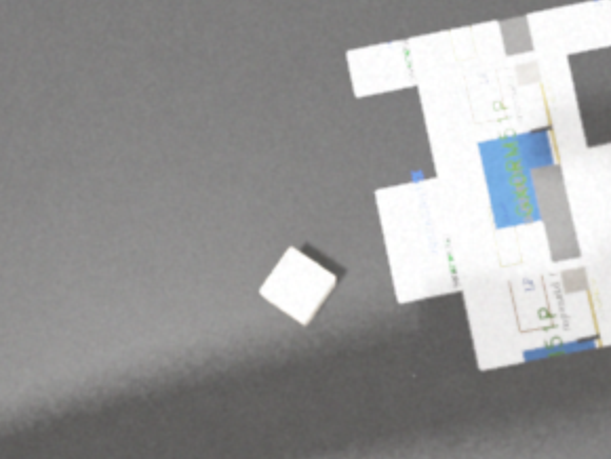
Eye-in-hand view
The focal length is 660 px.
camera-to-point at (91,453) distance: 38.7 centimetres.
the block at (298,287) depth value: 37.4 centimetres.
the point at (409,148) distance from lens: 42.1 centimetres.
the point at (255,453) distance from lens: 38.3 centimetres.
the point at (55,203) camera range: 42.3 centimetres.
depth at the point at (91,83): 44.0 centimetres.
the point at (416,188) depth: 41.6 centimetres.
